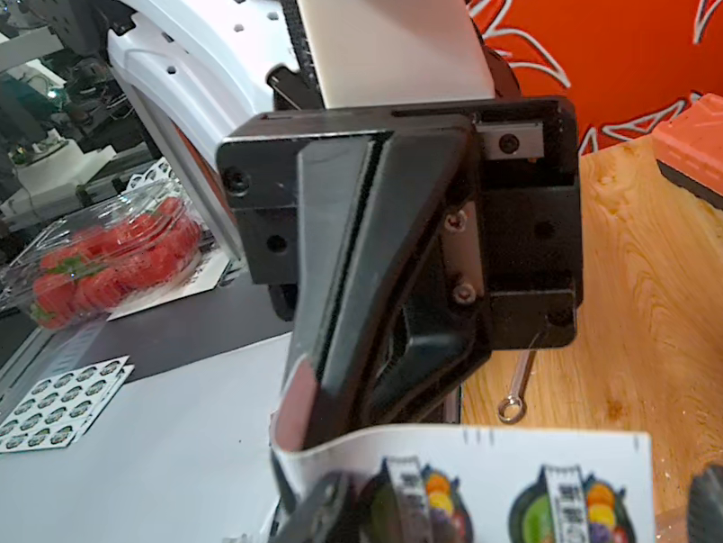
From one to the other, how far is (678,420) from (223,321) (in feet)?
1.67

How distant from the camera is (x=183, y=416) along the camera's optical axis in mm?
652

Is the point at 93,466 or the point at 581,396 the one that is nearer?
the point at 581,396

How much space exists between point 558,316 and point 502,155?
0.04m

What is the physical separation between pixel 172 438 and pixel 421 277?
51.6cm

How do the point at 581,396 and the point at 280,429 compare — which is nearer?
the point at 280,429

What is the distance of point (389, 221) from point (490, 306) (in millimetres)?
52

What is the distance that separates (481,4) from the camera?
2.141 ft

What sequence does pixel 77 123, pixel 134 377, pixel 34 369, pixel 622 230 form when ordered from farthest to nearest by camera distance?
pixel 77 123
pixel 34 369
pixel 134 377
pixel 622 230

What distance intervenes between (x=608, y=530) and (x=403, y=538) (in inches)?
1.22

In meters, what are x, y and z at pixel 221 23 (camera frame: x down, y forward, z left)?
(-0.133, 0.362, 0.077)

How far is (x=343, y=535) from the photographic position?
91 millimetres

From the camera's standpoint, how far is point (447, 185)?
0.14m

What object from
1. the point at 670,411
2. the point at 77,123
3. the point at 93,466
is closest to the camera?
the point at 670,411

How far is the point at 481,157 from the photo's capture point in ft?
0.52

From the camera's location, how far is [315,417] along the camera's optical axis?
11.3 cm

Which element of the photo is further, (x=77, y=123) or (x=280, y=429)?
(x=77, y=123)

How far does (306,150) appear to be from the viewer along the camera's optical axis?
0.15 metres

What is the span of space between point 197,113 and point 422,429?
368mm

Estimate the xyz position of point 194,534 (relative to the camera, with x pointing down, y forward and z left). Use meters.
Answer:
(0.173, 0.531, 0.110)

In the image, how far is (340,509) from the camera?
9.2 centimetres

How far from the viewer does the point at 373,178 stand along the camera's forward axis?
141 millimetres

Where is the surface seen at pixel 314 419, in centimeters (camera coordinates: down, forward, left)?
(2.2, 11.4, 0.6)
